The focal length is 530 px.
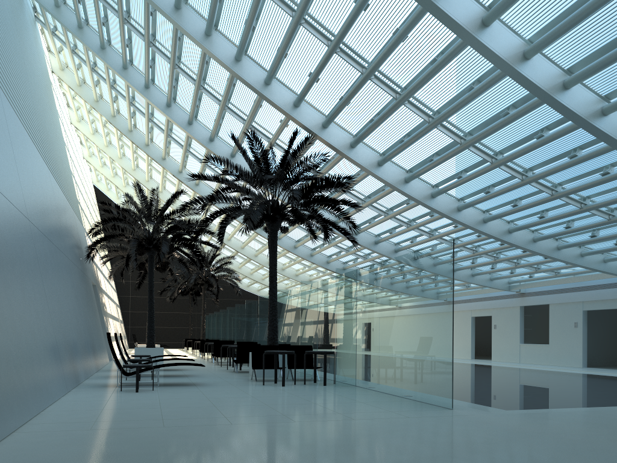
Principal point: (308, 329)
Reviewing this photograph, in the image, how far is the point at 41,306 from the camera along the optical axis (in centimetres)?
910

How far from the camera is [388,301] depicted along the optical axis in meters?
10.3

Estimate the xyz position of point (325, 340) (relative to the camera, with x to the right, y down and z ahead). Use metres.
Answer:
(0.44, 0.29, 13.99)

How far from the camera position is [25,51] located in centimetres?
1509

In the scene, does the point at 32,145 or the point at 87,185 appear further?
the point at 87,185

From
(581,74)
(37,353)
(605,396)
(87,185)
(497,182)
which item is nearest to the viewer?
(37,353)

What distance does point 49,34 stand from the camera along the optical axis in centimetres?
2105

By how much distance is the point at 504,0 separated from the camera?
8505mm

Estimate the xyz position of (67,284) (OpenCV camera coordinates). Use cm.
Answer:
(-607, -114, 1324)

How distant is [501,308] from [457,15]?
60.6ft

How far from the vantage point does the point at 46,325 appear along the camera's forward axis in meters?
9.17

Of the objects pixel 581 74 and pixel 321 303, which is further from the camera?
pixel 321 303

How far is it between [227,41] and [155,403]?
1047 centimetres

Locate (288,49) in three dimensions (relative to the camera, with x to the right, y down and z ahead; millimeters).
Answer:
(-503, -6959, 13084)

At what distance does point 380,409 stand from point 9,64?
10889 millimetres

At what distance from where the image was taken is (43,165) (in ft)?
44.2

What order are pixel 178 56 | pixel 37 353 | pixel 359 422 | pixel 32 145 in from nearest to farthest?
pixel 359 422 → pixel 37 353 → pixel 32 145 → pixel 178 56

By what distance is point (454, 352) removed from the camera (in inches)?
1155

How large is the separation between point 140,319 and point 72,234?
86.4 feet

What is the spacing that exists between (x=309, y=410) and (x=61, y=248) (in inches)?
364

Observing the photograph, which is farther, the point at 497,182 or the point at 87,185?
the point at 87,185

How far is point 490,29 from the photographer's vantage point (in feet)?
29.9

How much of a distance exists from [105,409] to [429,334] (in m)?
5.24
